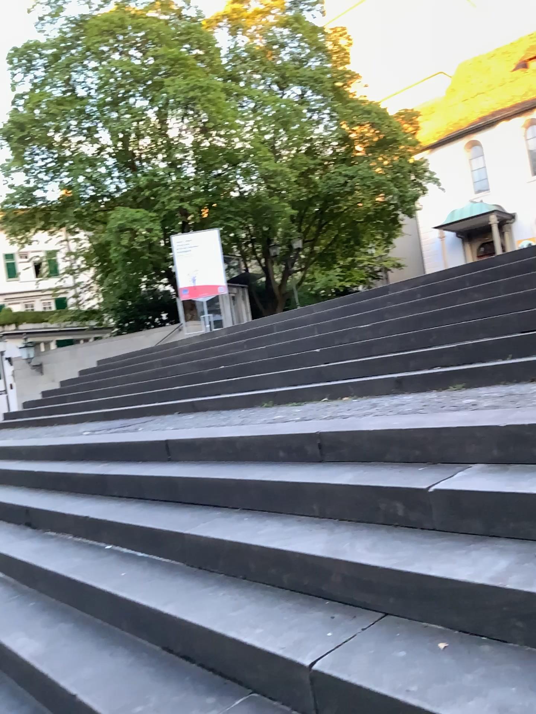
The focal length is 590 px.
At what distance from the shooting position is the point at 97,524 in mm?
3268

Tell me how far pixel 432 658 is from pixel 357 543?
0.48 meters

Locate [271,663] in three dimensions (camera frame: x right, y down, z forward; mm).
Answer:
(11, 873, 1648)

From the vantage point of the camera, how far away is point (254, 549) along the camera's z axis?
218 cm

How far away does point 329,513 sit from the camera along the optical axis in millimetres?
2299

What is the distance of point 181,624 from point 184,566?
50 cm

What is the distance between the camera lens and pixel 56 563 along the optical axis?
2.93 meters

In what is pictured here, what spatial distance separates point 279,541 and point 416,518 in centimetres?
49

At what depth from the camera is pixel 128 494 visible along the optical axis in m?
3.48

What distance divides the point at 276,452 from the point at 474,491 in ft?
4.12

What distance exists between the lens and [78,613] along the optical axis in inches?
101

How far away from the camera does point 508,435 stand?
208 cm

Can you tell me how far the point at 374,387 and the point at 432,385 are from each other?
663mm

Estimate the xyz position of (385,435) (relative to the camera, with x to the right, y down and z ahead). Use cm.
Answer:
(50, 37, 253)

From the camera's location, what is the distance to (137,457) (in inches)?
154

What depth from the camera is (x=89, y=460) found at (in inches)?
168

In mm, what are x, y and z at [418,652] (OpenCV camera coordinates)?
(381, 760, 1487)

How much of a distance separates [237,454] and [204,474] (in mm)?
214
